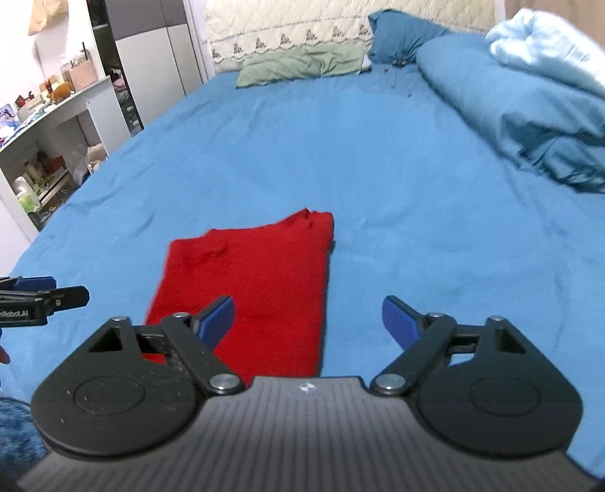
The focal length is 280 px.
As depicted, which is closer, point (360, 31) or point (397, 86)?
point (397, 86)

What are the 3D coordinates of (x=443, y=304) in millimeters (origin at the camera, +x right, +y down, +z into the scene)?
(161, 73, 300)

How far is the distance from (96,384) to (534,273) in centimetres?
44.9

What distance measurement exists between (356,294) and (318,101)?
0.799m

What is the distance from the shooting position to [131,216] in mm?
526

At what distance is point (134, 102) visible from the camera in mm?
1193

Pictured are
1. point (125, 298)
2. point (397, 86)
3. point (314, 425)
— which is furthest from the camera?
point (397, 86)

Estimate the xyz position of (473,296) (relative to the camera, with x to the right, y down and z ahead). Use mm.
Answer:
(204, 66, 299)

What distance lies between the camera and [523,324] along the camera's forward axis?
254 millimetres

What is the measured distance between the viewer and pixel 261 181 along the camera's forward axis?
0.549m

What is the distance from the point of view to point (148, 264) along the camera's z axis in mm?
412

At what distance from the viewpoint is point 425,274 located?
1.104ft

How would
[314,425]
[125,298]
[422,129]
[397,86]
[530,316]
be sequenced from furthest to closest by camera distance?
[397,86]
[422,129]
[125,298]
[530,316]
[314,425]

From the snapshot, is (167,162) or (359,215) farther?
(167,162)

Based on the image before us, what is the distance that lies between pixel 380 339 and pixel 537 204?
398 mm

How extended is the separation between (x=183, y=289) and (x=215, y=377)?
30.9 cm

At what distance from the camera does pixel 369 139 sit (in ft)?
2.100

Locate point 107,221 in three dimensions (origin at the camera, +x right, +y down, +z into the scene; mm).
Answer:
(-453, -48, 527)

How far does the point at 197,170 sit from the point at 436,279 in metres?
0.565

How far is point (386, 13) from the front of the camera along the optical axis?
44.17 inches

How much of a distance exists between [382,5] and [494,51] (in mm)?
1018

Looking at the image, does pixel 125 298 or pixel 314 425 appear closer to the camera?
pixel 314 425

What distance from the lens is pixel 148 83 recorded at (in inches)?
49.33
